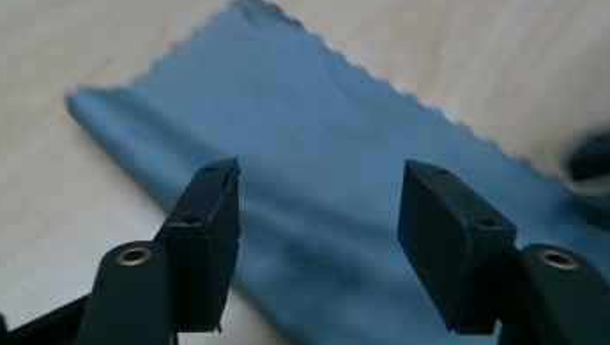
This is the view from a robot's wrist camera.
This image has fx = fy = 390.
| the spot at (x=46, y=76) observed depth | 0.18 metres |
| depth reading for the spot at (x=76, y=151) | 0.16 metres |
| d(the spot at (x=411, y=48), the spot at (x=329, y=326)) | 0.14 metres |
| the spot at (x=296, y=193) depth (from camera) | 0.15 metres |
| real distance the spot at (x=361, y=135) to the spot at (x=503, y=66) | 0.09 metres |
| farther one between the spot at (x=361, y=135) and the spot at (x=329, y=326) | the spot at (x=361, y=135) |
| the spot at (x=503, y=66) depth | 0.20 metres |
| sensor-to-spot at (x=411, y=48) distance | 0.20 metres |
